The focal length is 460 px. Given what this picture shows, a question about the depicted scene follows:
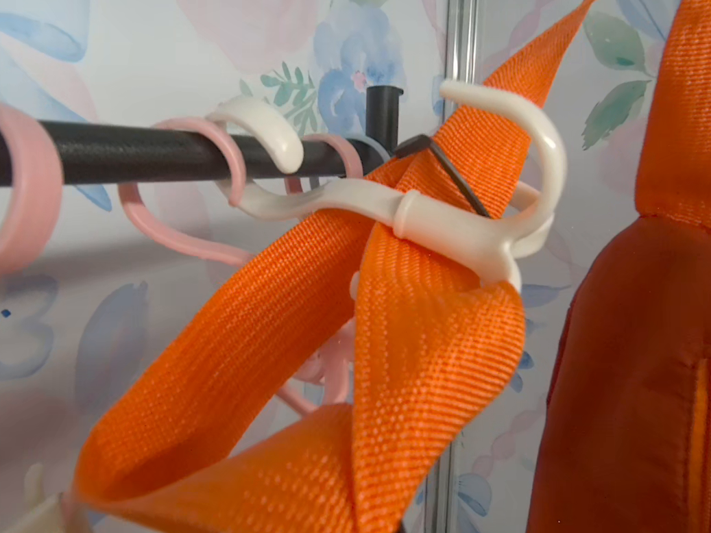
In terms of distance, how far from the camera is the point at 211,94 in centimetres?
36.6

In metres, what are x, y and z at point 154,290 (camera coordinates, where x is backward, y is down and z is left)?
(-0.357, 0.017, 0.153)

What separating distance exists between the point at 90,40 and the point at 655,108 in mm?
324

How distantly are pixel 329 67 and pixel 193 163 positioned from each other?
0.363m

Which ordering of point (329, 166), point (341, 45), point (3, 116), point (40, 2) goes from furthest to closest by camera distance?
point (341, 45) → point (40, 2) → point (329, 166) → point (3, 116)

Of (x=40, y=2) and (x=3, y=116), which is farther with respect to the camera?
(x=40, y=2)

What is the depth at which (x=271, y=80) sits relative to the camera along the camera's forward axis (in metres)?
0.407

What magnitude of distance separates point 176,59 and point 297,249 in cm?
26.7

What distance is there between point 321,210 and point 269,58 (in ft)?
1.003

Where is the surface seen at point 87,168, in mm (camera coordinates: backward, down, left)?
(-107, -22, 62)

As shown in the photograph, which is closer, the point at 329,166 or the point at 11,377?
the point at 329,166

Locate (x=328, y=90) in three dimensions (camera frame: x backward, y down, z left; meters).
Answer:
(-0.460, -0.168, 0.028)

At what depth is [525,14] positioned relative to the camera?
21.77 inches

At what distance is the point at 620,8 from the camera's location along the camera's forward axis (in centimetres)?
48.8

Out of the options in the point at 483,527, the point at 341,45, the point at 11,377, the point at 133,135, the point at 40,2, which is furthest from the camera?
the point at 483,527

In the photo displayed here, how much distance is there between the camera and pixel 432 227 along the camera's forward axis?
12.8cm

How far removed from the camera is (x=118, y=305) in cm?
33.8

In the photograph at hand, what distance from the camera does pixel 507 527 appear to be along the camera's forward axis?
27.55 inches

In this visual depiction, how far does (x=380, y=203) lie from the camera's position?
137 mm

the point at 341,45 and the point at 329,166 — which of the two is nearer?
the point at 329,166

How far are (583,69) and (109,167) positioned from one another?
1.839ft

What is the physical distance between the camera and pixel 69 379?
32.0cm

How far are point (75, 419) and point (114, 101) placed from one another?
0.207 m
